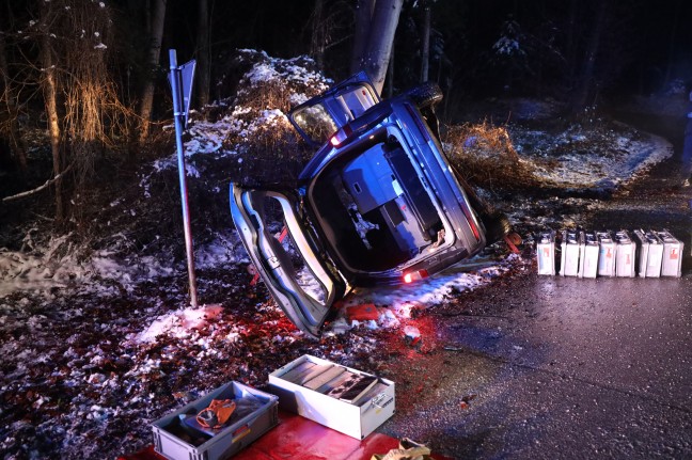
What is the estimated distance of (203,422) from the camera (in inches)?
149

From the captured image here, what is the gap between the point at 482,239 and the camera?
569 cm

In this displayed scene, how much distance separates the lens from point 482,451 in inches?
148

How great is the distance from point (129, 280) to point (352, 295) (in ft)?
10.3

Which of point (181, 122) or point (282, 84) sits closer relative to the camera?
point (181, 122)

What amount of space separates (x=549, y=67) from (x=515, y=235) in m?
31.7

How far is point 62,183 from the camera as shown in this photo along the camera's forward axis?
26.5ft

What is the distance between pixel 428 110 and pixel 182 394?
399cm

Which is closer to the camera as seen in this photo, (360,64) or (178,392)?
(178,392)

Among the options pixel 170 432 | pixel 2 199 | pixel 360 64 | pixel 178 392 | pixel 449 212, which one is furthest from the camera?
pixel 360 64

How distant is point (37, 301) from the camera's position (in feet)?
21.8

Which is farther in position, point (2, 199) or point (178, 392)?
point (2, 199)

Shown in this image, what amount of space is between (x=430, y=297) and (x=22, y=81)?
6404 mm

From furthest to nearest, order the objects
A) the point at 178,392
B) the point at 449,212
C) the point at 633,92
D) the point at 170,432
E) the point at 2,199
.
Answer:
the point at 633,92 > the point at 2,199 > the point at 449,212 > the point at 178,392 > the point at 170,432

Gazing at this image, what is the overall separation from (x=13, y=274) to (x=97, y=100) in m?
2.65

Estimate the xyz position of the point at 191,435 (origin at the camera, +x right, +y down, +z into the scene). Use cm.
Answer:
(-107, 143, 377)

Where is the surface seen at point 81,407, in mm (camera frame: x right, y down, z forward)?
(-2138, 1434, 4395)

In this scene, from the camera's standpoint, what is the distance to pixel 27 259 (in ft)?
25.3

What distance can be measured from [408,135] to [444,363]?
2.32 meters

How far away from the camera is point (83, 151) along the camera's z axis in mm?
7785

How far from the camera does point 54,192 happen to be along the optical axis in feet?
27.5

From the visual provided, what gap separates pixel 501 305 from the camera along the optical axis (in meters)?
6.44

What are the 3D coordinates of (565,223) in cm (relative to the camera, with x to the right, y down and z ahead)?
(409, -12, 1012)
